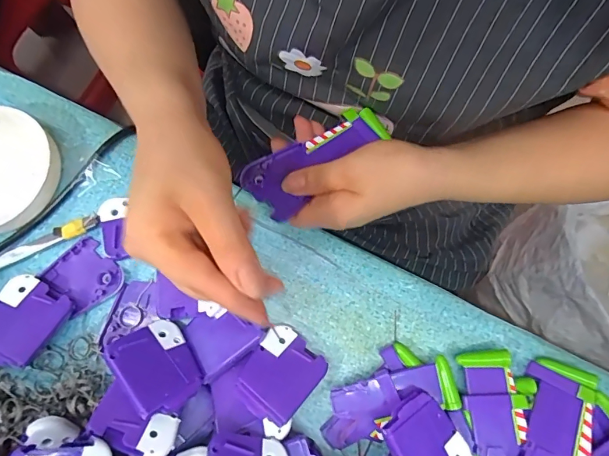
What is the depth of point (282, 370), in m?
0.292
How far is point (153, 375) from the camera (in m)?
0.280
